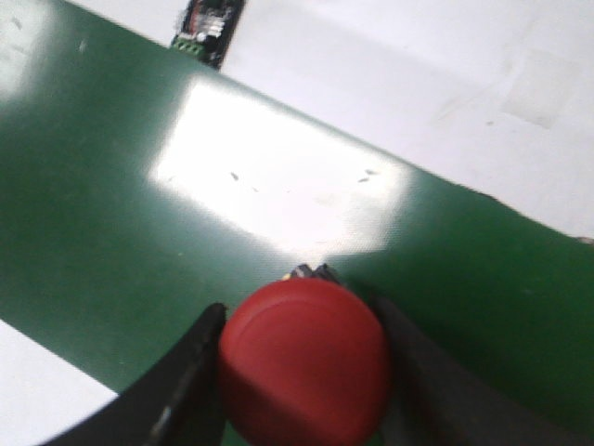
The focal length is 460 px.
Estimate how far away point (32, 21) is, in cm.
23.4
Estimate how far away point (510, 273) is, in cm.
18.5
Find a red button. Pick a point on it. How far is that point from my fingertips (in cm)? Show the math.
Where the fingertips would meet: pixel (305, 337), depth ≈ 11.7 cm
Red button: pixel (303, 363), depth ≈ 8.9 cm
Forward = object depth - fingertip depth = 8.9 - 11.7 = -2.8 cm
Right of the fingertips ≈ -0.1 cm
Down from the fingertips ≈ -0.3 cm
Straight-line distance = sqrt(forward^2 + right^2 + down^2) = sqrt((-2.8)^2 + (-0.1)^2 + (-0.3)^2) = 2.8 cm
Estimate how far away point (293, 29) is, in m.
0.288
